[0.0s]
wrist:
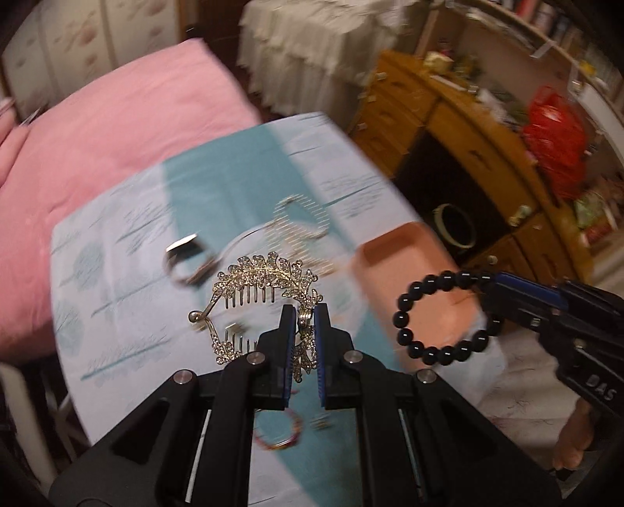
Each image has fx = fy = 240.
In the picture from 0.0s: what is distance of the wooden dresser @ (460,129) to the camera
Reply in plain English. That's 619 millimetres.
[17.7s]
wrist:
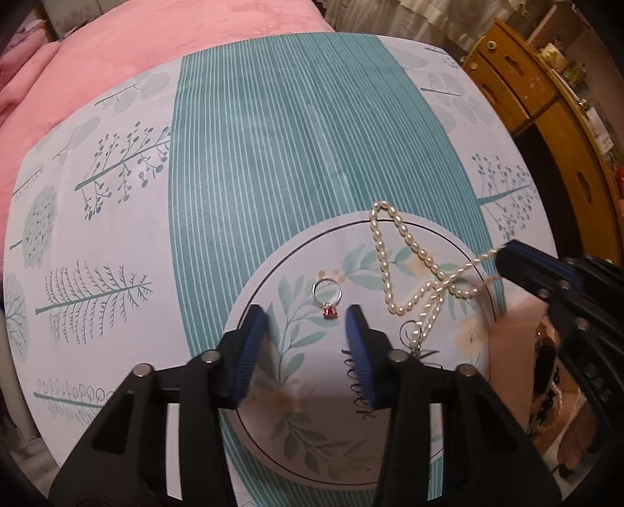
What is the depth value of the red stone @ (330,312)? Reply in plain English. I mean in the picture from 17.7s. 128 millimetres.
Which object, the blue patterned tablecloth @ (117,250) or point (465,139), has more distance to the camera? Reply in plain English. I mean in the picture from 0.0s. Point (465,139) is more distant.
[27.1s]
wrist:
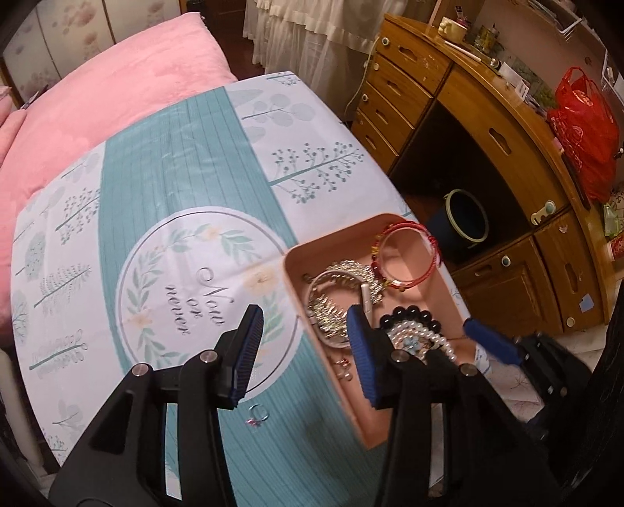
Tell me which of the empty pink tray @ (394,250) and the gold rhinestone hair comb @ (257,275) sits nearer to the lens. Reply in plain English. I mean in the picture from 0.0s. The closer one is the gold rhinestone hair comb.
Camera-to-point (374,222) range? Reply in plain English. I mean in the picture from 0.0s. 372 millimetres, roughly.
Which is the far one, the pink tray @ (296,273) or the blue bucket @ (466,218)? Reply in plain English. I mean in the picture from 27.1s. The blue bucket lies farther out.
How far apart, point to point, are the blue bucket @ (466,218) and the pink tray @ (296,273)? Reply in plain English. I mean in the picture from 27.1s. 995 millimetres or so.
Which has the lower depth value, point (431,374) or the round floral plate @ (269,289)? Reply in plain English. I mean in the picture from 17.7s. Point (431,374).
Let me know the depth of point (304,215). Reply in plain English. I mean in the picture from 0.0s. Close to 360 millimetres.
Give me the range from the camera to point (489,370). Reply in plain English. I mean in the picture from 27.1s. Its depth is about 202 millimetres.
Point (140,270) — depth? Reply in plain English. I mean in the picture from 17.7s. Around 127 millimetres.
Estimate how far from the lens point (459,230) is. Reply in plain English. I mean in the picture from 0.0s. I'd say 1031 millimetres.
